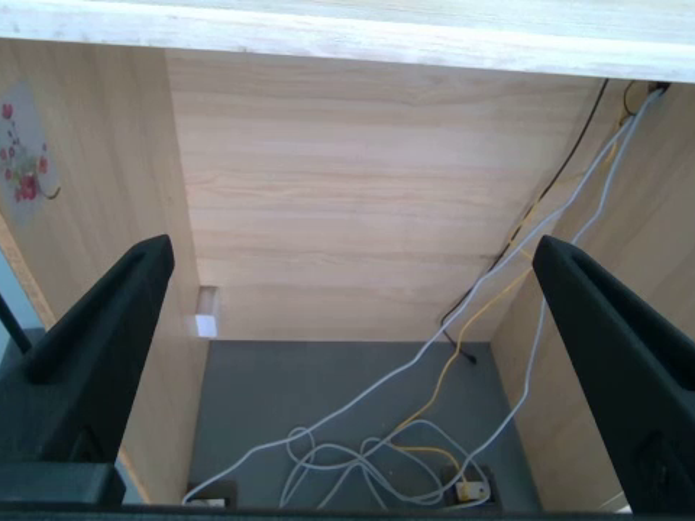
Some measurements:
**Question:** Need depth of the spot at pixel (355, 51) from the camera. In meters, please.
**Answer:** 0.24 meters

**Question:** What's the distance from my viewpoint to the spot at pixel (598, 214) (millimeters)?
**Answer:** 813 millimeters

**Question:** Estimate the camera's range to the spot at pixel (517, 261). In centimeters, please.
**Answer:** 98 centimeters

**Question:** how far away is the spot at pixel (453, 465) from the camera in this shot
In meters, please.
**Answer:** 0.97 meters

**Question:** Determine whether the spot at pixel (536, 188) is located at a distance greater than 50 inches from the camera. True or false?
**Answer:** False

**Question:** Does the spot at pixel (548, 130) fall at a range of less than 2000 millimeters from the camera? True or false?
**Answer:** True

